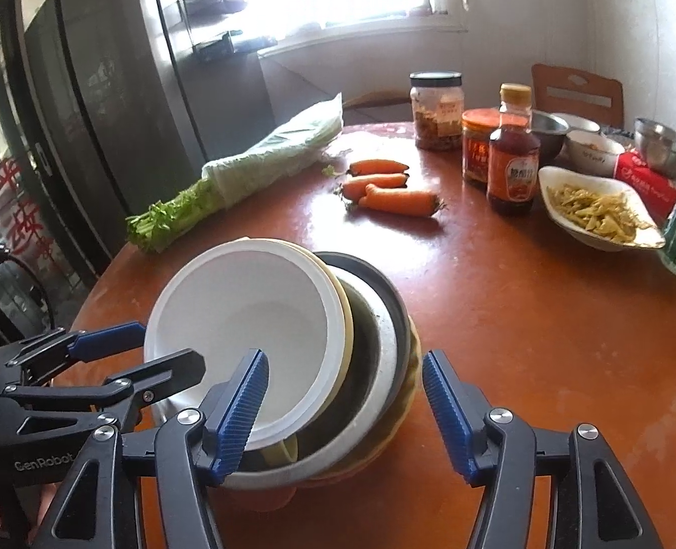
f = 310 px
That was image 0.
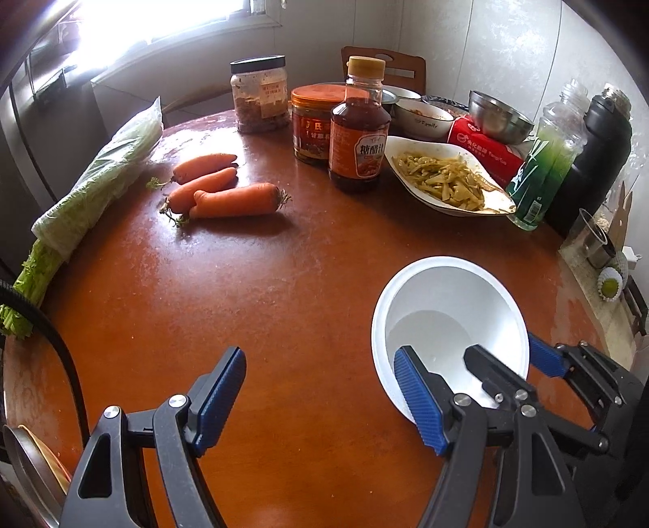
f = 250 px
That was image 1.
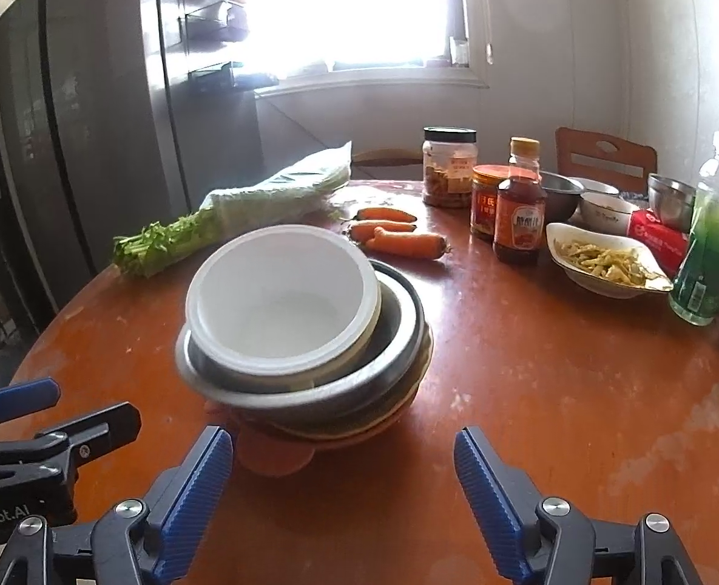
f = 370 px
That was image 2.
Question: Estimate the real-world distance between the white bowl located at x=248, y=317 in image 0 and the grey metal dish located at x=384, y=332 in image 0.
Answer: 8.1 cm

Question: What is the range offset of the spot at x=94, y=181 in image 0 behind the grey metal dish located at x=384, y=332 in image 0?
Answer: 87.7 cm

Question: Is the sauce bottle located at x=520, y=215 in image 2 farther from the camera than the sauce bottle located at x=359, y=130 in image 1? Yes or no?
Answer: Yes

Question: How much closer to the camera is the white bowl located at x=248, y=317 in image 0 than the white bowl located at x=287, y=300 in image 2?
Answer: 7.0 cm

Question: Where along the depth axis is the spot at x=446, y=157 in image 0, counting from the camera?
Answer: 47.5 cm

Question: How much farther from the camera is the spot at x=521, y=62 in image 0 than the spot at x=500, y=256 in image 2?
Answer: 46.2 cm

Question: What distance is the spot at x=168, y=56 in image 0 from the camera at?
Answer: 66.5 cm

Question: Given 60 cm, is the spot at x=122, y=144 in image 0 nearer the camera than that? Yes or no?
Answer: No

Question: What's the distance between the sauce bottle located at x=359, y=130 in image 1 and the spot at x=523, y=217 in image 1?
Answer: 24.1 cm

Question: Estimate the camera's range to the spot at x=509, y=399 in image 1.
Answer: 8.5 cm

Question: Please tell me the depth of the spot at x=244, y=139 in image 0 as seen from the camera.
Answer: 111.9 cm

